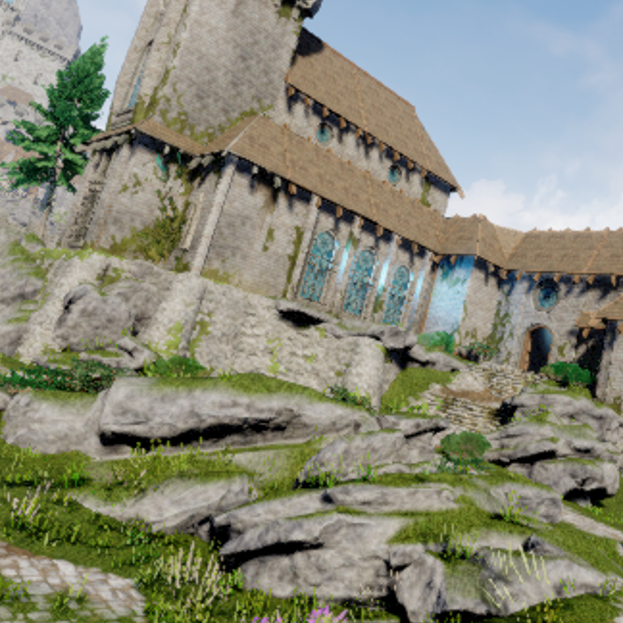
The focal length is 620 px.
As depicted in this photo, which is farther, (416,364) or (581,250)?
(581,250)

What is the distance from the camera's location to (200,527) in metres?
16.2

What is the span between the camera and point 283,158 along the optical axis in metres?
30.9

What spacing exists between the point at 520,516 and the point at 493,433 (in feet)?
28.9

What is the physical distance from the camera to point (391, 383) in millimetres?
29443

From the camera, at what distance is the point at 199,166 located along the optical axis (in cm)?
3127

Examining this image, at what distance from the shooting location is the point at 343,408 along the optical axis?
60.9 ft

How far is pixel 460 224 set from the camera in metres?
38.5

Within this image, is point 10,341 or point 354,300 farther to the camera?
point 354,300

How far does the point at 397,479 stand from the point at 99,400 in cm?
882

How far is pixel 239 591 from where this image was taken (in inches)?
531

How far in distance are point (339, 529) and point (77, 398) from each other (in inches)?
384

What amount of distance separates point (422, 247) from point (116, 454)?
2253 centimetres

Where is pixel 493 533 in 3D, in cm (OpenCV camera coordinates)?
(369, 439, 1241)

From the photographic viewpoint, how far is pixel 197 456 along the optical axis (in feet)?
58.2

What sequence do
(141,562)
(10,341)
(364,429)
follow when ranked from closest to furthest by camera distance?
(141,562) → (364,429) → (10,341)

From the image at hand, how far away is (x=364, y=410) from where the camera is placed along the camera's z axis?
18974 mm

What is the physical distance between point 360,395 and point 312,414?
930cm

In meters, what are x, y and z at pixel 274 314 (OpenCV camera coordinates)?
(-1.55, 0.00, 30.00)

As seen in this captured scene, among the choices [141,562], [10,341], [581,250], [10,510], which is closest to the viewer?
[141,562]

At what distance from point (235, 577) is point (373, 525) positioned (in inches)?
115

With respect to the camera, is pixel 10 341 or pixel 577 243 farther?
pixel 577 243

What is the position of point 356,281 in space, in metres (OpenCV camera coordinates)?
(2.65, -1.74, 34.18)
